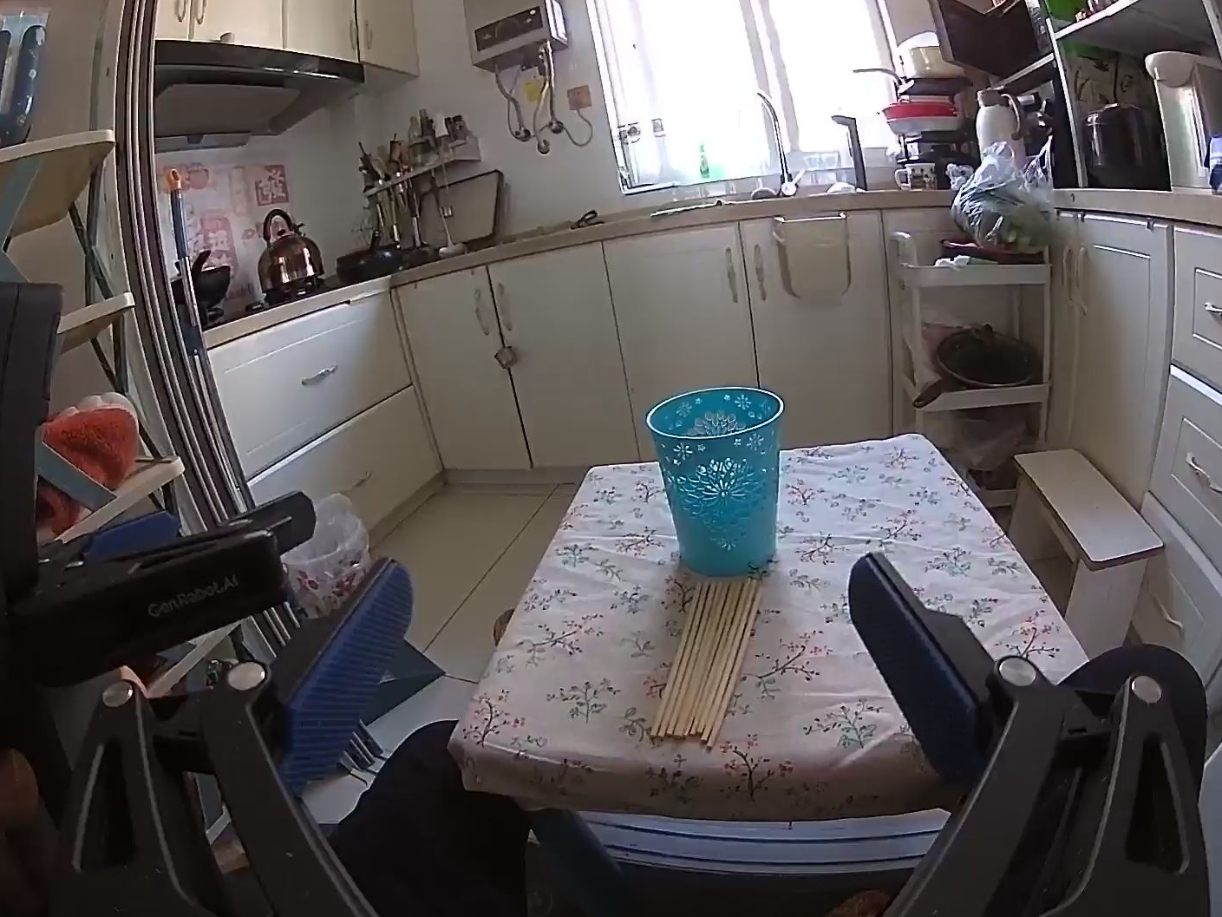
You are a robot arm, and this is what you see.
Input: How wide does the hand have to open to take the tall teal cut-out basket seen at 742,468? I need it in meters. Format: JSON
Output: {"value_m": 0.107}
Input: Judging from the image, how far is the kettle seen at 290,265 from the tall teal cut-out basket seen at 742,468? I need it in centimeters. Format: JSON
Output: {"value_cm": 161.6}
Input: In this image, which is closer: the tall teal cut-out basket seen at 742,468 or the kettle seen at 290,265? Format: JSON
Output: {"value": "tall teal cut-out basket"}
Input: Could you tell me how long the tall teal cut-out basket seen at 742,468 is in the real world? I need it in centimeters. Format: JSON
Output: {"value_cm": 19.3}
